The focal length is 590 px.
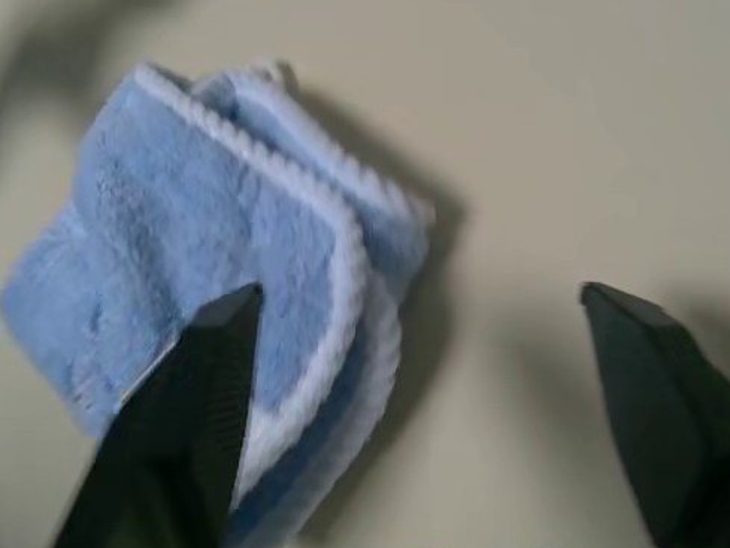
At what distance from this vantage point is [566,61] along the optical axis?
0.160 m

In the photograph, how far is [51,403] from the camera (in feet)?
0.909

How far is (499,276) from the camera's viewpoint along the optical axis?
0.164 m

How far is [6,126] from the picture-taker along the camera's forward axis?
1.144 ft

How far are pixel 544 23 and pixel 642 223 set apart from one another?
6.5 centimetres

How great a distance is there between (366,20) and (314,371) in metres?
0.119

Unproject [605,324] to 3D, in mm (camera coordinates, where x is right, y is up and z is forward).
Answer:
(47, -10, 114)

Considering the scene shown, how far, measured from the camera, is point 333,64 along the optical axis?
20.5cm

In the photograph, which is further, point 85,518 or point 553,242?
point 553,242

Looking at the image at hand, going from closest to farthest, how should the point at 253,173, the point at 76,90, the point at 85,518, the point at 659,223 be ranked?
the point at 85,518
the point at 659,223
the point at 253,173
the point at 76,90

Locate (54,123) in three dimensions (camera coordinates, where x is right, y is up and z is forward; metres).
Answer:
(-0.167, 0.081, 0.316)

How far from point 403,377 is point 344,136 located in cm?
8.3

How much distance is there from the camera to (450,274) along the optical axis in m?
0.173

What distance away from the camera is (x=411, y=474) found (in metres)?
0.170

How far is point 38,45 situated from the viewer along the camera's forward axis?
13.35 inches

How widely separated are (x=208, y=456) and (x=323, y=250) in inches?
3.55

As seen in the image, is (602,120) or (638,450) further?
(602,120)

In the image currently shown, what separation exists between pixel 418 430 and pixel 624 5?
13.0 centimetres

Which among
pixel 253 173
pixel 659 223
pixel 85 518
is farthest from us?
pixel 253 173

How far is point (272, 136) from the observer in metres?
0.205

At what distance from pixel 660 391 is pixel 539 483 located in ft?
0.224

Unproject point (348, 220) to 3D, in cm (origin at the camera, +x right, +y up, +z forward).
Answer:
(-0.5, 1.6, 17.2)

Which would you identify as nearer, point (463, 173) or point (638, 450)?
point (638, 450)
